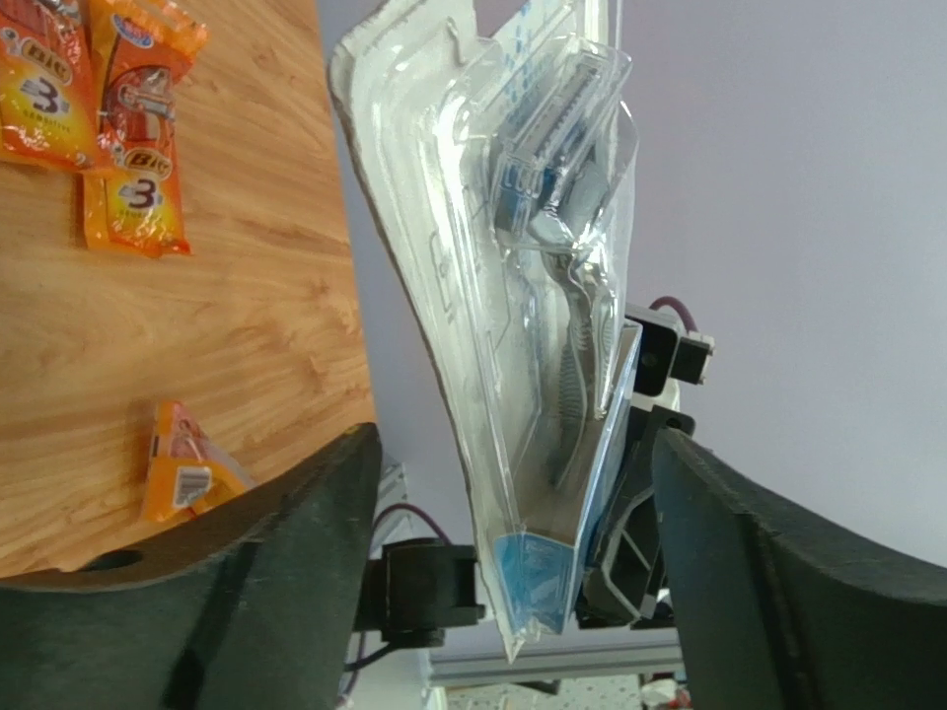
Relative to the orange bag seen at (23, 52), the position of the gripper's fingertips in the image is lower.
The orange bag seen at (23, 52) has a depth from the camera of 31.9cm.
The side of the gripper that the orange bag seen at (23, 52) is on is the left.
